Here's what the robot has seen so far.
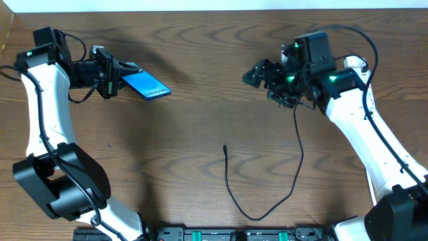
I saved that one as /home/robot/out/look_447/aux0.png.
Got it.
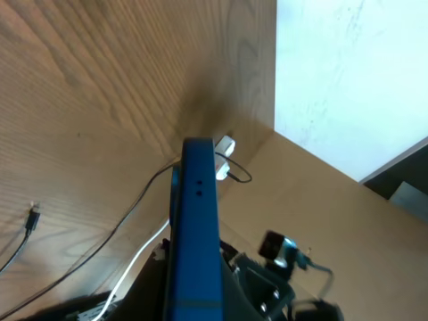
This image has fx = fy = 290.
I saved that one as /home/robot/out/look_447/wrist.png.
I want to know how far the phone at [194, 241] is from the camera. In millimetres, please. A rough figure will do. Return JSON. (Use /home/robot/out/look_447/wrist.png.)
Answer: {"answer_mm": 71}
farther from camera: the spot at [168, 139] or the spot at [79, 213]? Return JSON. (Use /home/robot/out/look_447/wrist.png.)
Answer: {"answer": "spot at [168, 139]"}
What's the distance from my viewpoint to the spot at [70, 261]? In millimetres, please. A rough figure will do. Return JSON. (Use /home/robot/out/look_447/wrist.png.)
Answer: {"answer_mm": 491}
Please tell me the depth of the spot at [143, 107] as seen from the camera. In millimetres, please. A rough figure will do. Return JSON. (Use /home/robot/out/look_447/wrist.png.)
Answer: {"answer_mm": 405}
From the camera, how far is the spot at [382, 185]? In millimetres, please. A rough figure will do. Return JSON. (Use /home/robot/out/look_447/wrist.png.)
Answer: {"answer_mm": 1035}
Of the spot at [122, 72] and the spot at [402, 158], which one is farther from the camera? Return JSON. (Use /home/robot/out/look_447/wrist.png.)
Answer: {"answer": "spot at [402, 158]"}
